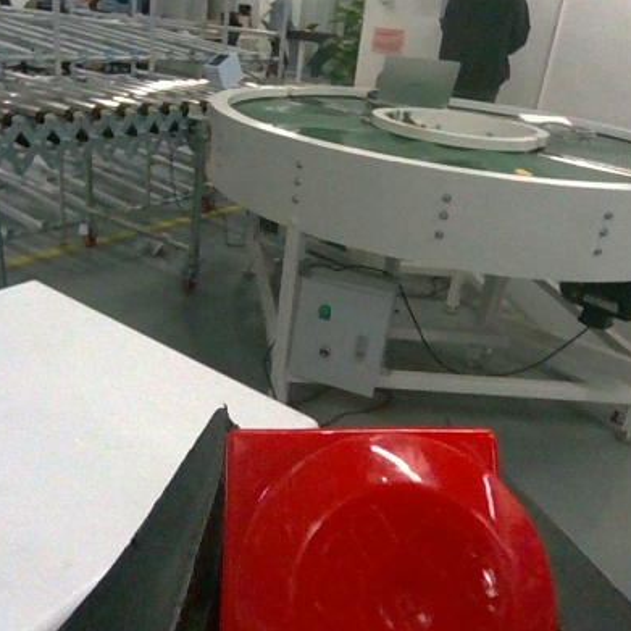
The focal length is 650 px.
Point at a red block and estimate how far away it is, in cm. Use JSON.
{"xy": [388, 551], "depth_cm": 6.2}
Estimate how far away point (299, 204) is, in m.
1.66
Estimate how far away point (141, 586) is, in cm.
6.5
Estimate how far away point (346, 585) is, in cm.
6.1
